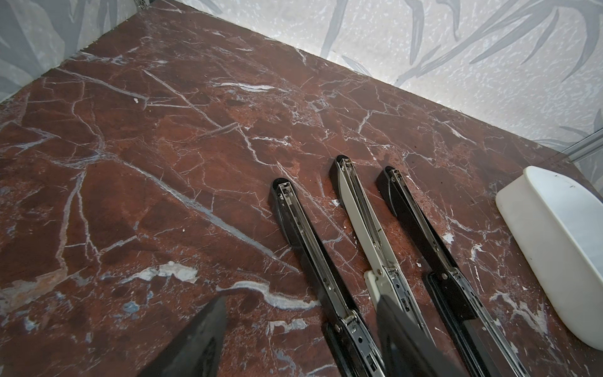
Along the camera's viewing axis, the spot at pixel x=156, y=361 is 2.4 in out.
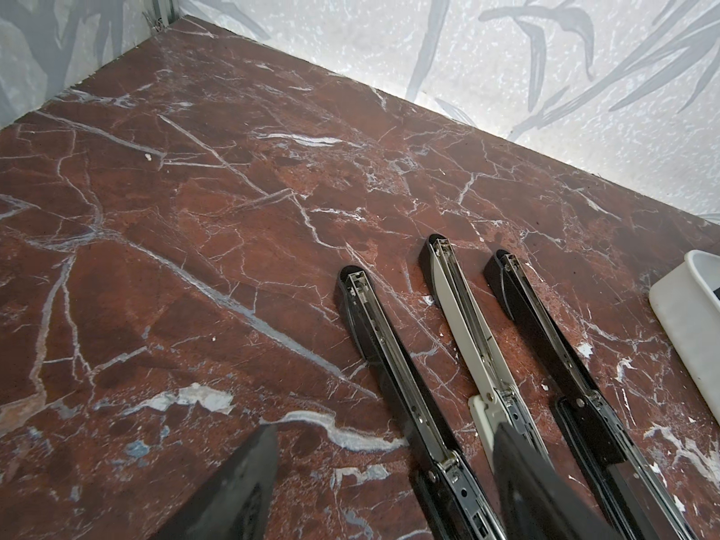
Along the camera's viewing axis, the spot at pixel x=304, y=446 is 7.5 in out.
